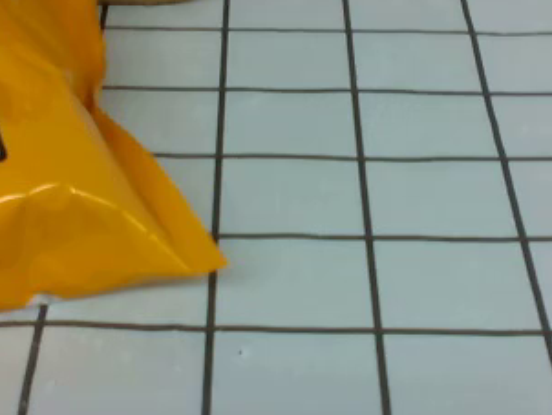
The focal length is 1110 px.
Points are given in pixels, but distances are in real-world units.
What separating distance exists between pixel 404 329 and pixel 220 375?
55 mm

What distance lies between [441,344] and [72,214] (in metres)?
0.108

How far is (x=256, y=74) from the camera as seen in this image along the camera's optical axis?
16.10 inches

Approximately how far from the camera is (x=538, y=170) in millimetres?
370

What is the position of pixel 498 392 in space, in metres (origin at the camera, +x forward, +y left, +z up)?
(0.298, -0.060, -0.050)

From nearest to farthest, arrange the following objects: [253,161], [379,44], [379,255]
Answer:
[379,255], [253,161], [379,44]

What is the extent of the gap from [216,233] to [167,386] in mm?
63

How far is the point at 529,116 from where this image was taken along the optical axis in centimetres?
39.4

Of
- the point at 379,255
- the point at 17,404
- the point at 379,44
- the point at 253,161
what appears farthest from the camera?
the point at 379,44

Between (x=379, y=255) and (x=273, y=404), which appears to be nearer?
(x=273, y=404)

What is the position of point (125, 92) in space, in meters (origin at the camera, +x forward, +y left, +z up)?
(0.398, 0.054, 0.041)

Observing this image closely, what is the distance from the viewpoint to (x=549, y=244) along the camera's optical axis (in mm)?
343

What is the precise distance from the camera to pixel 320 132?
38.3 cm

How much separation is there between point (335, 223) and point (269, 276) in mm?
32

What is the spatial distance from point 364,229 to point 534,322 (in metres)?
0.060

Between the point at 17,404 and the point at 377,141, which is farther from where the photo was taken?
the point at 377,141

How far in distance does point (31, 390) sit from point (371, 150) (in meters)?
0.145

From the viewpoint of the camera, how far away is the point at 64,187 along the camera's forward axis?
0.949ft

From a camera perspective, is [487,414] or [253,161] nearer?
[487,414]

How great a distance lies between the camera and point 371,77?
409 millimetres

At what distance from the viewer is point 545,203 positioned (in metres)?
0.357

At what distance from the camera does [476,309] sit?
0.320 metres

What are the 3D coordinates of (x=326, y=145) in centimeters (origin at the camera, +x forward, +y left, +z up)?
(37.8, -1.7, 2.1)
